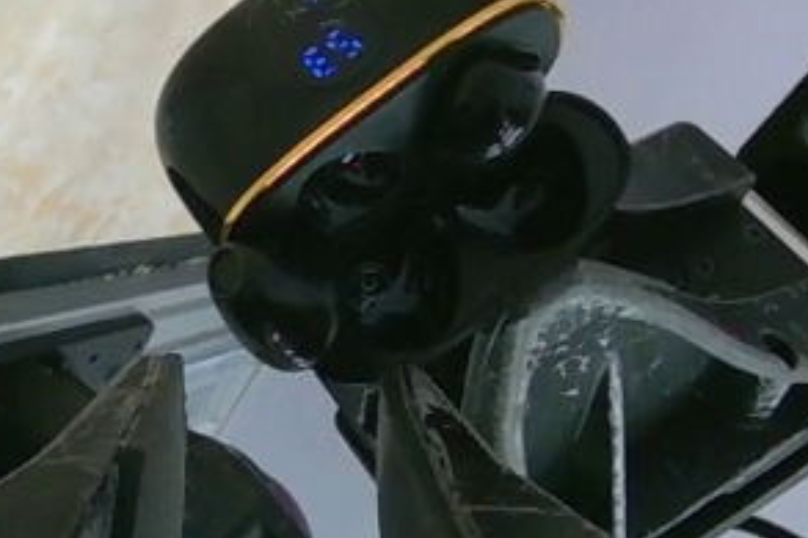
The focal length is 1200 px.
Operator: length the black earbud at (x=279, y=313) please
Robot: 1.8 centimeters.
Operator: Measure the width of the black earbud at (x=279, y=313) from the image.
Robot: 1.1 centimeters.
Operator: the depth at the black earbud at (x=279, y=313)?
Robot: 14.8 centimeters.
